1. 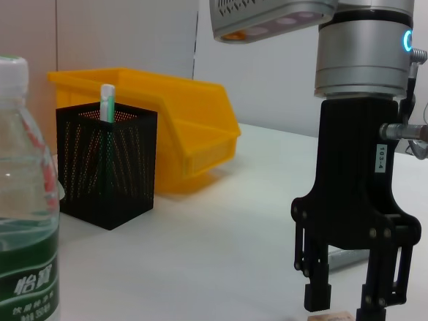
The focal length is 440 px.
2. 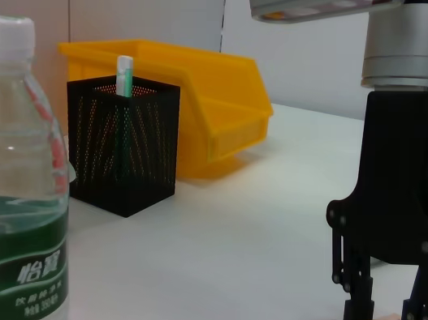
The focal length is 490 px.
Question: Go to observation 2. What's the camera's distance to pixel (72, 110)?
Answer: 438 millimeters

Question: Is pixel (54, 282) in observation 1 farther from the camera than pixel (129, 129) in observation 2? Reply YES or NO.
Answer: NO

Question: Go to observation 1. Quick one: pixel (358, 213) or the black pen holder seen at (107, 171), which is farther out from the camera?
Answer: the black pen holder seen at (107, 171)

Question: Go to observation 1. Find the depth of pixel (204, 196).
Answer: 541 millimeters

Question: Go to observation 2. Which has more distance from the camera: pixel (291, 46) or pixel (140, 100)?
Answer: pixel (291, 46)

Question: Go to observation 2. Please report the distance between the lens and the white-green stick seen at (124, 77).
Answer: 464 millimeters

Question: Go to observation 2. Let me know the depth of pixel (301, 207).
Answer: 493 millimeters

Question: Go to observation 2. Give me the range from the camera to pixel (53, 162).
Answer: 245 millimeters

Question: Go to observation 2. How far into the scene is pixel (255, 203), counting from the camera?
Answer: 492 millimeters

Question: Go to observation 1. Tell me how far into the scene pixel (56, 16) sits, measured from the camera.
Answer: 585 millimeters

